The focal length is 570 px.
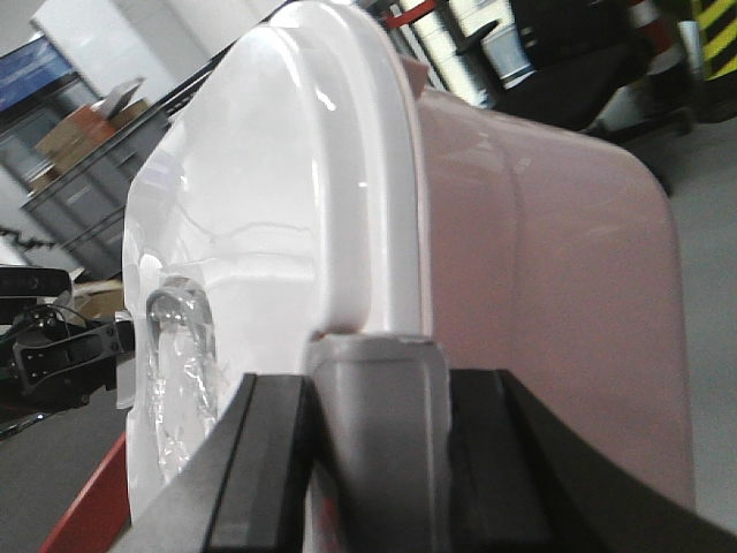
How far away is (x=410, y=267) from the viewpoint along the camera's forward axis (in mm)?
101

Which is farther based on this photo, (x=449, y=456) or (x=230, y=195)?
(x=230, y=195)

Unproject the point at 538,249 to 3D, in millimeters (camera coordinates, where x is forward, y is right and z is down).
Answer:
(142, 44, -3)

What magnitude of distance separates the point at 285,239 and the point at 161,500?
0.229 feet

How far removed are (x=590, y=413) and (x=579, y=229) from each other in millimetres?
59

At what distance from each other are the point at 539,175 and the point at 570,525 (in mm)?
100

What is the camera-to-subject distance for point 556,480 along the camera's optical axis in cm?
7.7

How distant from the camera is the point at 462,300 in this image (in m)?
0.143

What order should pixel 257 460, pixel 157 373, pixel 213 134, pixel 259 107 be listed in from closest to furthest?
pixel 257 460 → pixel 259 107 → pixel 213 134 → pixel 157 373

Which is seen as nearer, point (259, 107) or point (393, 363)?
point (393, 363)

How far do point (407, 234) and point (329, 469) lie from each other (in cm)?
4.3

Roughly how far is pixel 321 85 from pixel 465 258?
2.13 inches

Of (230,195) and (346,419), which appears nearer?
(346,419)

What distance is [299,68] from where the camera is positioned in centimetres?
12.1

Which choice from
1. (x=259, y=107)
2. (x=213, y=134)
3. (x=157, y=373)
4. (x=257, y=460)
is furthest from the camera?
(x=157, y=373)

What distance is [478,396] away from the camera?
0.097 m

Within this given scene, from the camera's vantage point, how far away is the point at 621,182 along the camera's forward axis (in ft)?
0.600

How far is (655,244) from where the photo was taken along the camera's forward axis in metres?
0.197

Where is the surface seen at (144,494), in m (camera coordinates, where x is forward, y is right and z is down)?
(0.283, -0.106, 0.115)

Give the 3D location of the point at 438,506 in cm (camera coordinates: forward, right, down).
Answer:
(9.2, 1.2, 3.9)

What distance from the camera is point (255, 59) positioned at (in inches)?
6.55

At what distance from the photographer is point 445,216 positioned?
0.430ft

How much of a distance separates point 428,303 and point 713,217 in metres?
1.839
